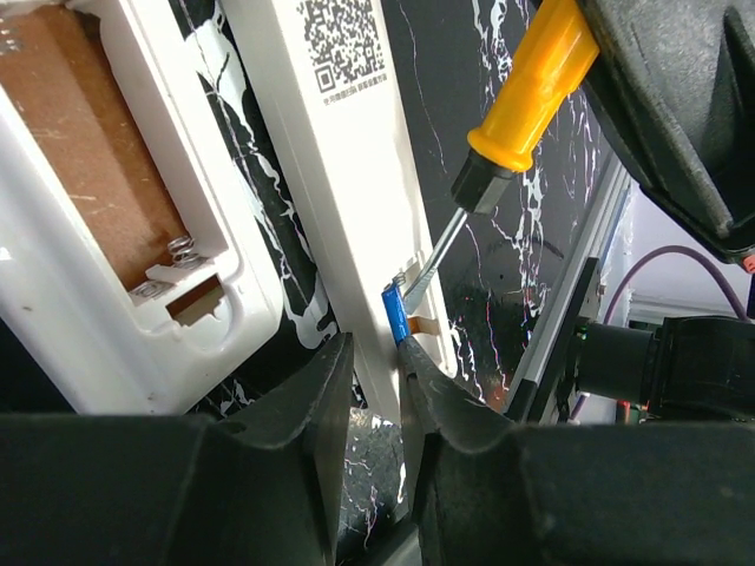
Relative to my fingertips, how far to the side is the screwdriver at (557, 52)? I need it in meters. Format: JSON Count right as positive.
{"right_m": 0.042}

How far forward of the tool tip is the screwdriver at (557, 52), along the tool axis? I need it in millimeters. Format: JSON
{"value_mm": 27}

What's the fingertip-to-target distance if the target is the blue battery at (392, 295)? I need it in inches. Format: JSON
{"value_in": 0.9}

